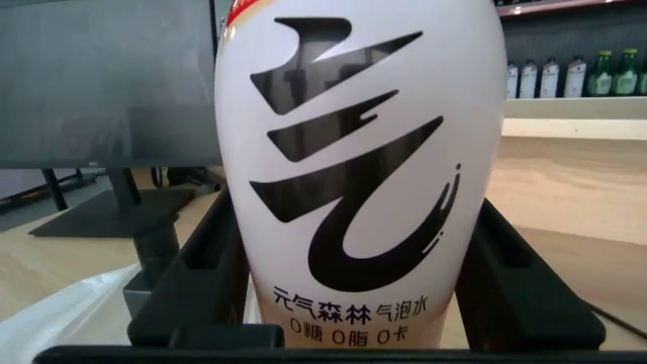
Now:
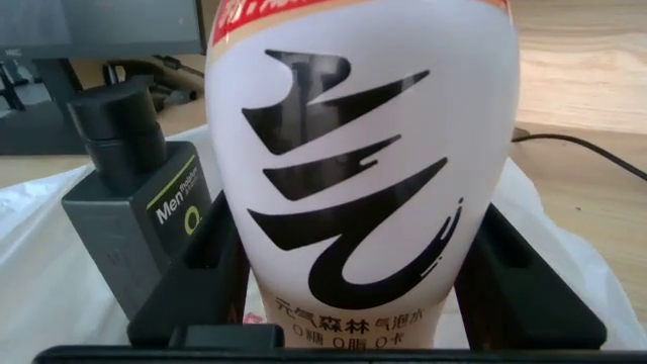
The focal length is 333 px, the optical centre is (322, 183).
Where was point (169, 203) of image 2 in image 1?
hidden
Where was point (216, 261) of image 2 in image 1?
on the gripper
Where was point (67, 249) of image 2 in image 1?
hidden
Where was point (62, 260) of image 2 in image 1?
hidden
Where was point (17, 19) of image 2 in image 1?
[99, 140]
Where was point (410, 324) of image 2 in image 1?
on the gripper
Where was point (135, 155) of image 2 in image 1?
hidden
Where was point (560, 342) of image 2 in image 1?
on the gripper
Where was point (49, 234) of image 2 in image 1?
hidden
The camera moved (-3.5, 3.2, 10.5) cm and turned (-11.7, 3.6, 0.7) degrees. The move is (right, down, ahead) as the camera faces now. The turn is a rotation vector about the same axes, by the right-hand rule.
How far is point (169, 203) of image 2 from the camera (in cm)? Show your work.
In image 1: hidden, so can't triangulate
Depth ~ 15.1 cm
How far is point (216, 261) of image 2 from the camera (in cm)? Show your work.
In image 1: it moves with the camera, so can't triangulate
Depth ~ 8.7 cm
